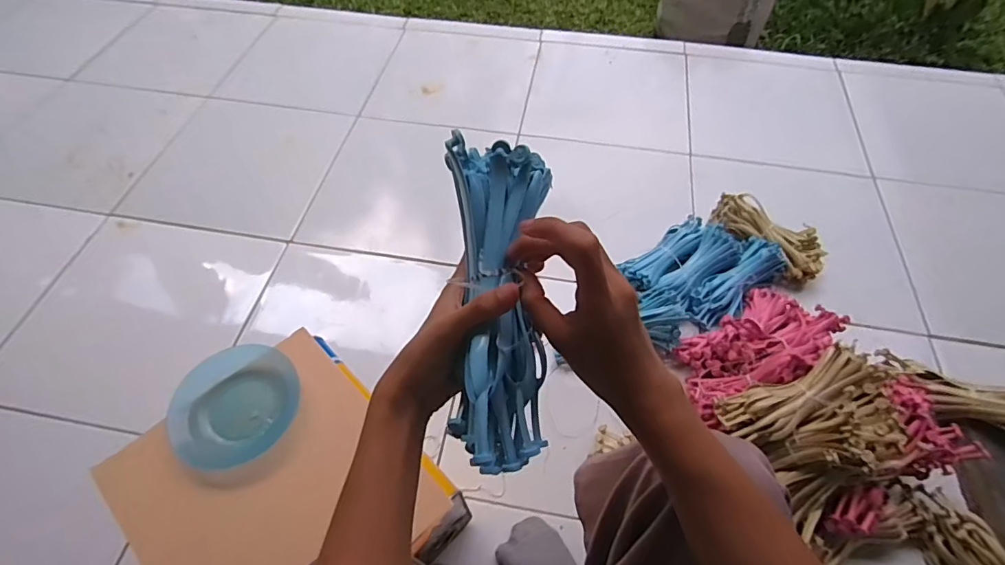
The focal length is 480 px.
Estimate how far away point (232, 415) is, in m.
0.50
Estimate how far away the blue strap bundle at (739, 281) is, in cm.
85.2
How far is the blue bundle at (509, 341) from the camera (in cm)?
30.2
